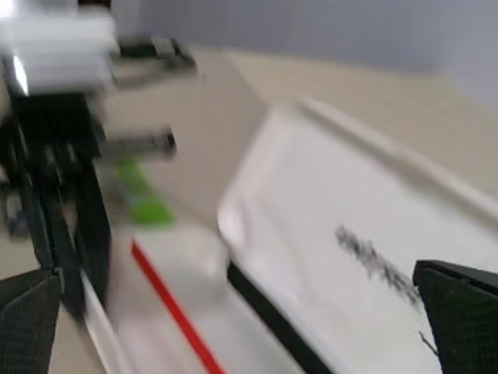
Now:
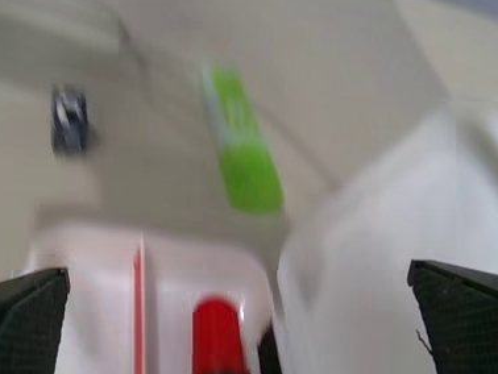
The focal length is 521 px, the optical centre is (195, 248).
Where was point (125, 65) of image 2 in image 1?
hidden
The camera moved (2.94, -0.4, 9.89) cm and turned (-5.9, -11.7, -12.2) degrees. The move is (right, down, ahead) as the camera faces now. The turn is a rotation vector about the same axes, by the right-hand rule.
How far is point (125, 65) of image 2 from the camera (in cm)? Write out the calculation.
Same point in image 1: hidden, so can't triangulate
Depth ≈ 31.4 cm
